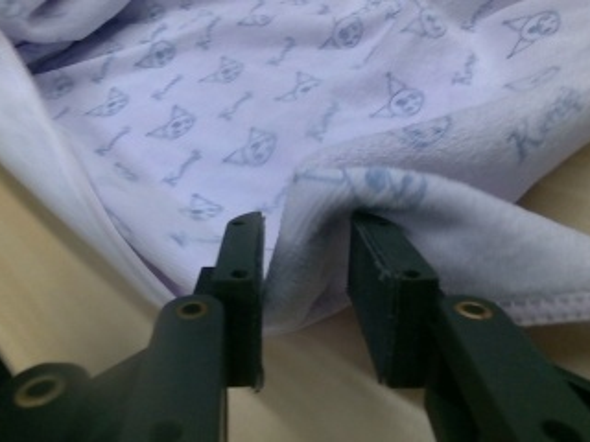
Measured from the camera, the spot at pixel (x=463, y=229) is 0.10 metres away.
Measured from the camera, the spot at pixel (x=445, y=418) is 0.07 metres away.
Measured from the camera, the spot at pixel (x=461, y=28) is 0.21 metres away.
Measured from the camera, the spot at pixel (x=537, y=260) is 0.10 metres away.
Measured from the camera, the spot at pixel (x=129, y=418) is 0.05 metres away.
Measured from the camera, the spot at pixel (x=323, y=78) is 0.22 metres away.
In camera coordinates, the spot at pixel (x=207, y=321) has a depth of 0.07 metres.
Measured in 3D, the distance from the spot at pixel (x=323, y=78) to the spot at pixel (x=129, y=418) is 0.21 metres.
